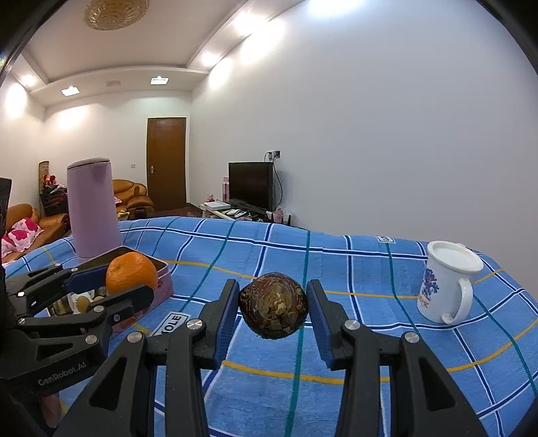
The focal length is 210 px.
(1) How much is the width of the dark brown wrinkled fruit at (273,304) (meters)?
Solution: The dark brown wrinkled fruit at (273,304): about 0.037 meters.
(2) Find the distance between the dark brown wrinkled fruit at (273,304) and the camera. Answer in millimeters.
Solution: 105 millimeters or so.
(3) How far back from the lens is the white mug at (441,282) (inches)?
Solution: Close to 7.7 inches.
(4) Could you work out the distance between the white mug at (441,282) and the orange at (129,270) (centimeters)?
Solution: 33.6 centimeters or so.
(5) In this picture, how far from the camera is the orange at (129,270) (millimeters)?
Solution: It's roughly 126 millimeters from the lens.
